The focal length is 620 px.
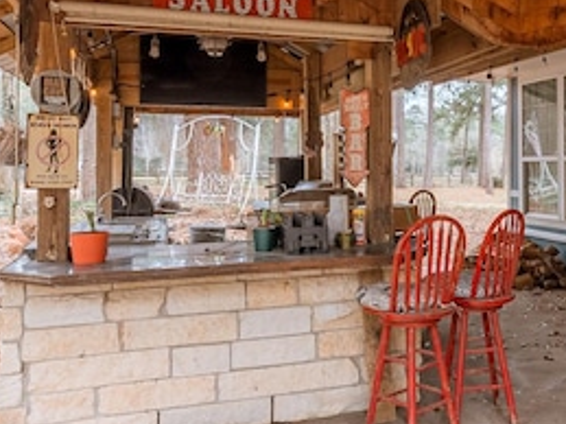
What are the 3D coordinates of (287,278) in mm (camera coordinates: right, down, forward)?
(54, 380, 3705)

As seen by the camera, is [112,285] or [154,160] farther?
[154,160]

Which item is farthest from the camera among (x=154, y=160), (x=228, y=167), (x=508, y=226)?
(x=154, y=160)

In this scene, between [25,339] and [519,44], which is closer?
[25,339]

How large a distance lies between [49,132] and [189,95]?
321cm

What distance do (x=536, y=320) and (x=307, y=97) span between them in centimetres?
363

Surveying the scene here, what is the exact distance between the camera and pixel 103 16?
376 centimetres

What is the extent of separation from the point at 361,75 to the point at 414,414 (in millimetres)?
2549

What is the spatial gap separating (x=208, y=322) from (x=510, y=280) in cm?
170

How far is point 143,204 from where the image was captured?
27.3 ft

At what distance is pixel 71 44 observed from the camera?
14.1 feet

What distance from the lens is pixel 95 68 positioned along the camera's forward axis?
724 centimetres

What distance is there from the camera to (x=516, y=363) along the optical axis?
4.41 metres

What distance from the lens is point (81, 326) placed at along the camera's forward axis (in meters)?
3.55

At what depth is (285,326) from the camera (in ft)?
12.2

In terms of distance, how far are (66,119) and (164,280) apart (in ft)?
3.43

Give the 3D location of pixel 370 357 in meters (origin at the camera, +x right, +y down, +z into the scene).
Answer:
(0.56, 0.88, 3.81)

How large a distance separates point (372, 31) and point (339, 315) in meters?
1.83

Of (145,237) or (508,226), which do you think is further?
(145,237)

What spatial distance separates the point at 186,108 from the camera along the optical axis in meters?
7.48

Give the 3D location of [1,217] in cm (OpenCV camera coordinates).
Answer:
(-493, 4, 1237)

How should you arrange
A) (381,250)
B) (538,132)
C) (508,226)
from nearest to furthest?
(508,226), (381,250), (538,132)

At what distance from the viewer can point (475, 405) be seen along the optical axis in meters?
3.73
